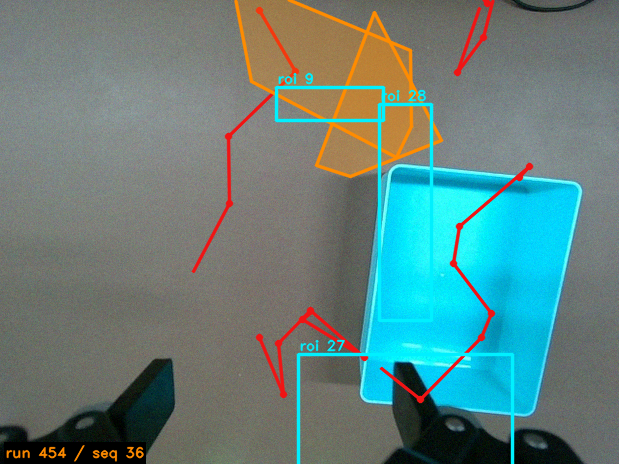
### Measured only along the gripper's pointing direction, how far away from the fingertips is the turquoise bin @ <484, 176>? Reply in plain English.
In the pointing direction, the distance still to close between the jaws and the turquoise bin @ <484, 176> is 31.1 centimetres.

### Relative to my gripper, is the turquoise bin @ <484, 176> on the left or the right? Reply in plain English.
For alignment with the turquoise bin @ <484, 176>, the direction of travel is right.

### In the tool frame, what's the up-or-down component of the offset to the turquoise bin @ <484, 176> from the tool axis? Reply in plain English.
In gripper coordinates, the vertical delta from the gripper's pointing axis to the turquoise bin @ <484, 176> is 9.5 centimetres up.

